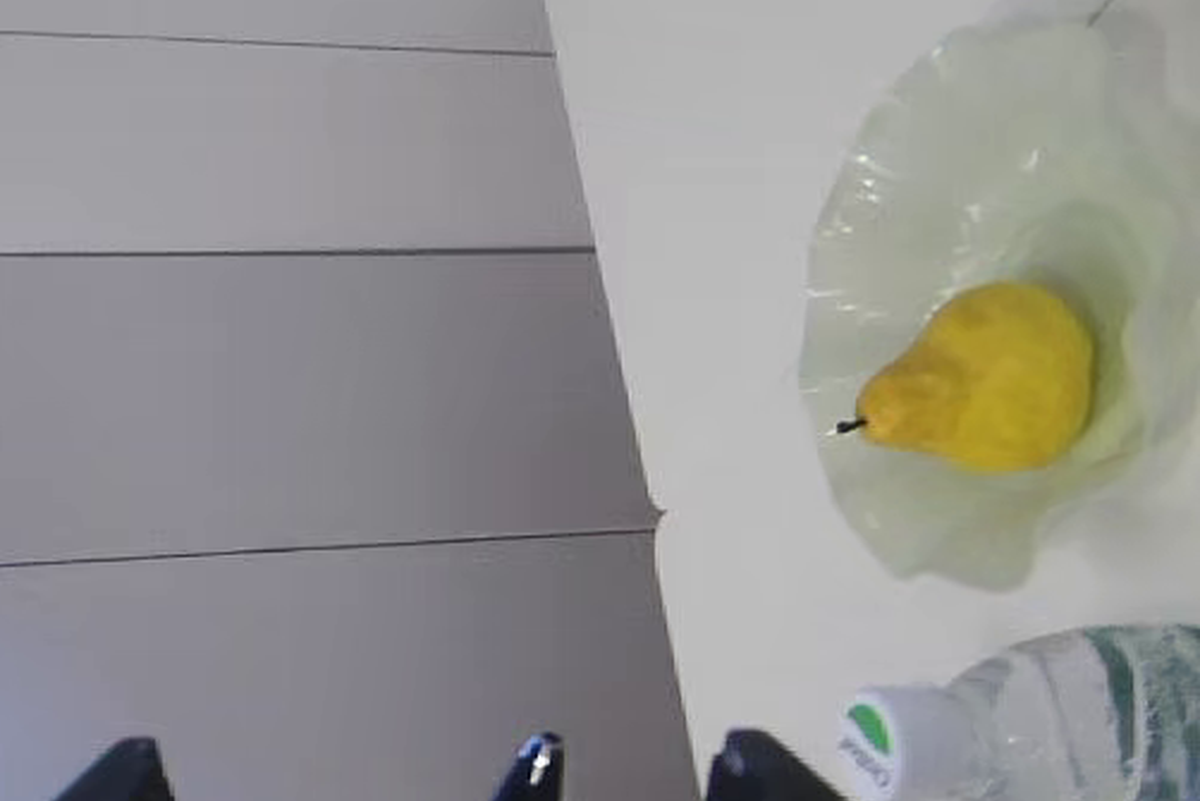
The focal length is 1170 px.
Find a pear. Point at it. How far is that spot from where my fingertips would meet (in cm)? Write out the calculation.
Where the fingertips would meet: at (429, 768), depth: about 12.1 cm
Pear: at (981, 378), depth: about 45.6 cm
Ahead = object depth - fingertip depth = 45.6 - 12.1 = 33.5 cm
Right of the fingertips: about 21.0 cm
Down from the fingertips: about -8.1 cm
Total distance = sqrt(ahead^2 + right^2 + down^2) = sqrt(33.5^2 + 21.0^2 + (-8.1)^2) = 40.4 cm
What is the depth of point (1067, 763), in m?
0.315
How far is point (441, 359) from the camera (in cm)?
155.1
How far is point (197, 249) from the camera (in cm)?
155.2
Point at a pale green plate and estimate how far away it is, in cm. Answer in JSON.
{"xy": [916, 534], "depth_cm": 51.4}
